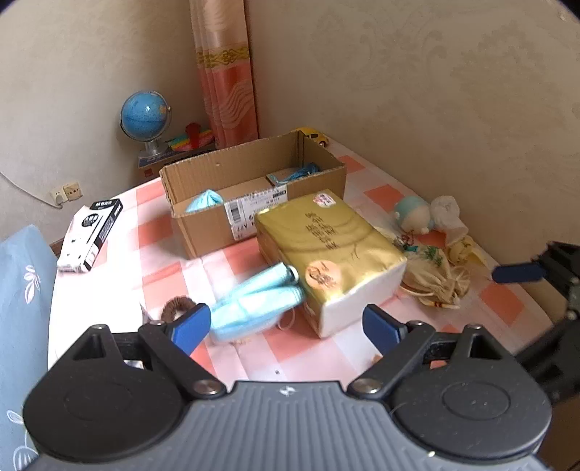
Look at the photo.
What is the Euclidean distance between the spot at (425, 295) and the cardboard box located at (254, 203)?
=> 211 mm
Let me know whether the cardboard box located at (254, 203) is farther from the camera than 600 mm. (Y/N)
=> N
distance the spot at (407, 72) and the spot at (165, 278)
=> 436 mm
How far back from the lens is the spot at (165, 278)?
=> 300 mm
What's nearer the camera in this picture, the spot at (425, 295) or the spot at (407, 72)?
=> the spot at (425, 295)
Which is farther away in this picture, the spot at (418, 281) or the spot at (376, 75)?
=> the spot at (376, 75)
